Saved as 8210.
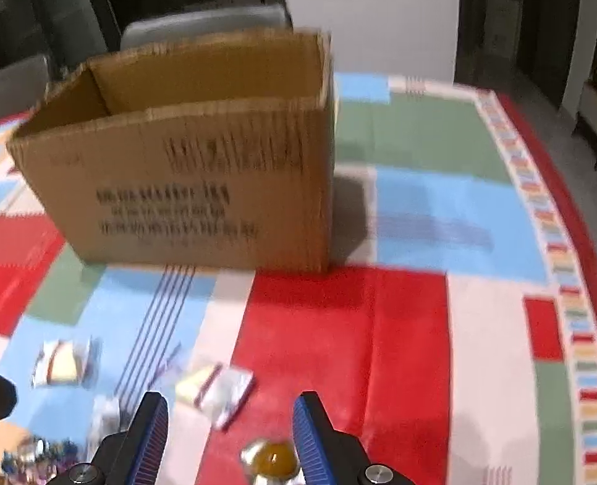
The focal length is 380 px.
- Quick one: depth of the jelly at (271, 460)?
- 19 centimetres
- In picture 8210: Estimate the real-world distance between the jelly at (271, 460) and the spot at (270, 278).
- 15 centimetres
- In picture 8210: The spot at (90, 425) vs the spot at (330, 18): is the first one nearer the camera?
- yep
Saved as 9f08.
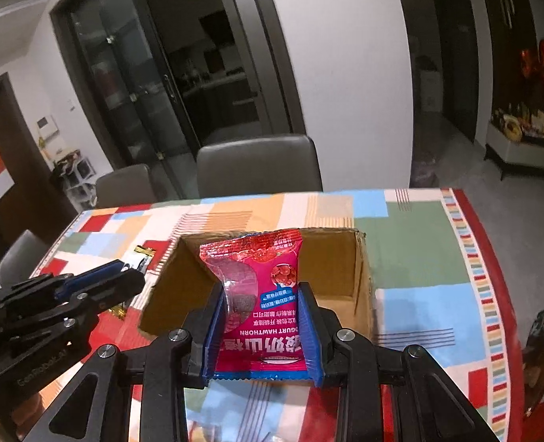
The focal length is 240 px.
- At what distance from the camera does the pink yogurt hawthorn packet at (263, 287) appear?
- 11 centimetres
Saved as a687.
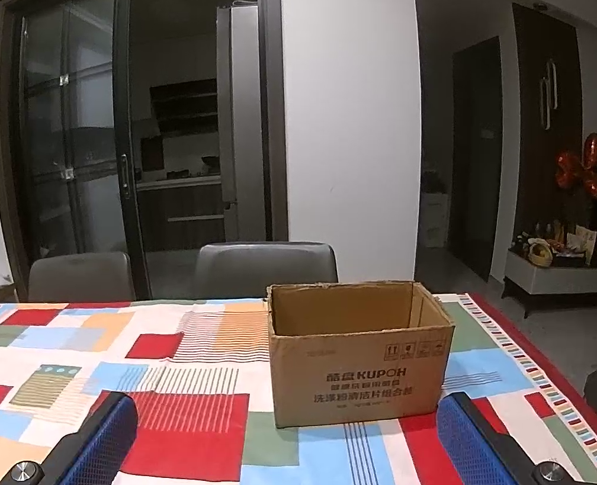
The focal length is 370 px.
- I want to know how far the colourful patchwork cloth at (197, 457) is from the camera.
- 38 centimetres
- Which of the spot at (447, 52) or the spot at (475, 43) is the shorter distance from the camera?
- the spot at (475, 43)
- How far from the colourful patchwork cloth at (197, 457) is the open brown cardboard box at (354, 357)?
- 24 centimetres
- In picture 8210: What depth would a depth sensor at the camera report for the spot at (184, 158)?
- 22 centimetres
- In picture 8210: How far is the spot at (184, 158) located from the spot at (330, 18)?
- 121 centimetres
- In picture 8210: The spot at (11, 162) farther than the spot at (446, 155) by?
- 10 centimetres
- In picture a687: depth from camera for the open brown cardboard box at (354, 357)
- 41 centimetres
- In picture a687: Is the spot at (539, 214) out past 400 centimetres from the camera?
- nope
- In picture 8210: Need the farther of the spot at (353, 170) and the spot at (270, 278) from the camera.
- the spot at (353, 170)
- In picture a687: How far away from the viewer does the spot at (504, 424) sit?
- 41 centimetres
